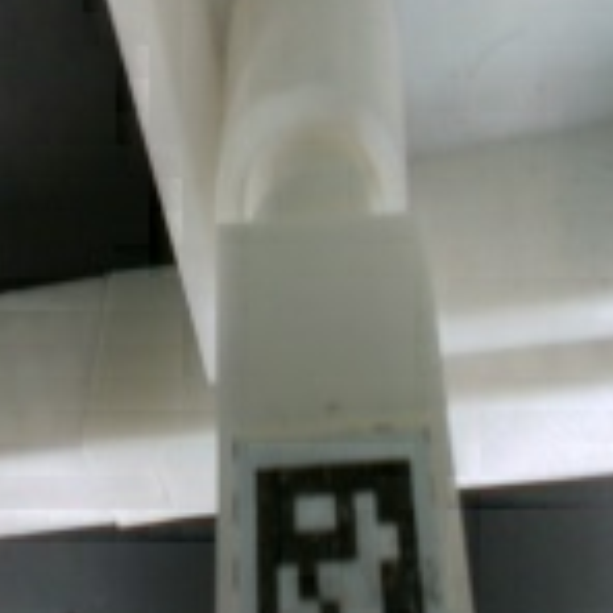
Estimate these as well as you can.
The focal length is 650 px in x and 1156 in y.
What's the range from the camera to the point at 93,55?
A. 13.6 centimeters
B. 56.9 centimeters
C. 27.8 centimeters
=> A
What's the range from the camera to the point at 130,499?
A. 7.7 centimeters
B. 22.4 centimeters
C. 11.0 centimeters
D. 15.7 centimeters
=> D
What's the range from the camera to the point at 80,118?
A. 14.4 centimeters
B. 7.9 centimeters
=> A
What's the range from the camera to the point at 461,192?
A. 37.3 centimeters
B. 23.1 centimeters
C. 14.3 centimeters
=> C
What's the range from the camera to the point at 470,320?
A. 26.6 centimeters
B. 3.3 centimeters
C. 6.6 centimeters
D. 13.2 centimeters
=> D
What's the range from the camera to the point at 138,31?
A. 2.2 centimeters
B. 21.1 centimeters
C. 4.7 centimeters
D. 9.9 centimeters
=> D
